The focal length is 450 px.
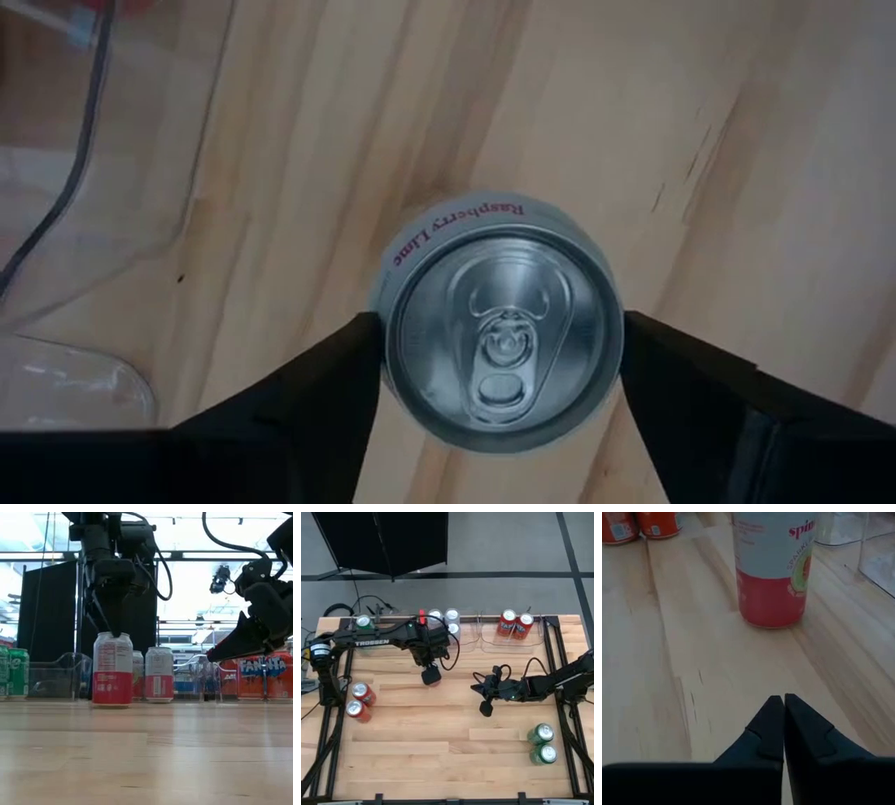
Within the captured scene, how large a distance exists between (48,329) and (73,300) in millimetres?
19

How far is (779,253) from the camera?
23.1 centimetres

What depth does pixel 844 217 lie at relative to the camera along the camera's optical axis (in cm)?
23.0

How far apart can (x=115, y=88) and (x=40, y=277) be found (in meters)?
0.091

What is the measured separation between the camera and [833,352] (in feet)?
0.800

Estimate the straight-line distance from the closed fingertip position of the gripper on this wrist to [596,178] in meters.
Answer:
0.134

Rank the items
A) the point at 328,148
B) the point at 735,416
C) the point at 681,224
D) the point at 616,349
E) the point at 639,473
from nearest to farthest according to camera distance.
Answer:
the point at 735,416, the point at 616,349, the point at 328,148, the point at 681,224, the point at 639,473

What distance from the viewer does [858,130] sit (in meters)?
0.222

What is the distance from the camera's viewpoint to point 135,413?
0.215 m

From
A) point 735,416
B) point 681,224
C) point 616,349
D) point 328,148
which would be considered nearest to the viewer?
point 735,416

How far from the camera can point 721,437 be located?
6.8 cm

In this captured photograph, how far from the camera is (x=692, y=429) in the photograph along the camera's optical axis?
0.075 meters

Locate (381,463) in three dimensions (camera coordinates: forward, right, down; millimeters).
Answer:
(233, -36, 106)

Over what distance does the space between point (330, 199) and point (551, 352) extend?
137mm

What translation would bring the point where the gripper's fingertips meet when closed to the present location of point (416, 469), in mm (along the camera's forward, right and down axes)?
(125, -28, 92)

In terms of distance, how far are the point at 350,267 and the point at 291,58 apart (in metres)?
0.095

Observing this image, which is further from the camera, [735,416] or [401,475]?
[401,475]

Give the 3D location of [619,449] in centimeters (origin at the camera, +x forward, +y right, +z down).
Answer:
(24.3, 9.1, 10.4)

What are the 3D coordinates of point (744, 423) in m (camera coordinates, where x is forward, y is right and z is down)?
(0.063, 0.041, 0.024)

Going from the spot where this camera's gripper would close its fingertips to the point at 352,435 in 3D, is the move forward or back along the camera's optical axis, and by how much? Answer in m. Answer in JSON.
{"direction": "back", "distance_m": 0.026}

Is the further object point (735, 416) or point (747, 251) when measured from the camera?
point (747, 251)

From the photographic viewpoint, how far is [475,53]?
0.659 feet

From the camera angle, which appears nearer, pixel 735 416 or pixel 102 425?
pixel 735 416

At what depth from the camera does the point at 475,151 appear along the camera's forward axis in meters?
0.208

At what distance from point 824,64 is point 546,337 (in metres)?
0.222

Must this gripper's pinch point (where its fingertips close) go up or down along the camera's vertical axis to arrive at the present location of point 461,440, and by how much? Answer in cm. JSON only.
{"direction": "down", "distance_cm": 2.4}

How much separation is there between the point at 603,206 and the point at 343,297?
131 millimetres
